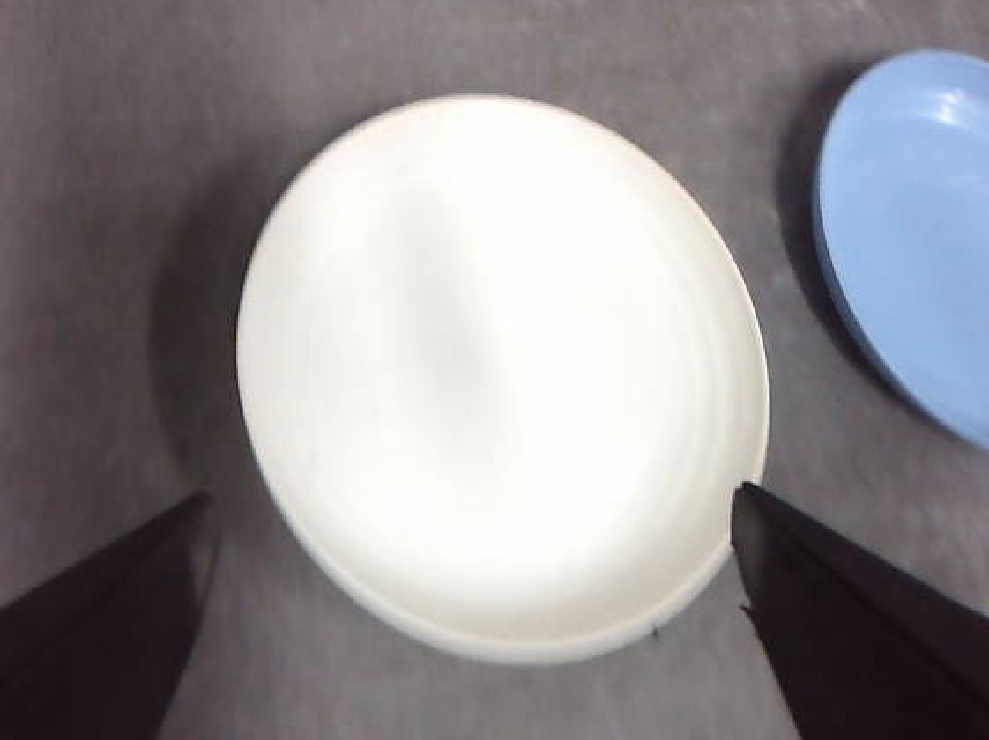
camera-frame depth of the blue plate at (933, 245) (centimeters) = 39.4
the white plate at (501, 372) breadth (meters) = 0.203
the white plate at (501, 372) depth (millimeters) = 312
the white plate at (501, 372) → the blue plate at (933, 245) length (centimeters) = 23.6
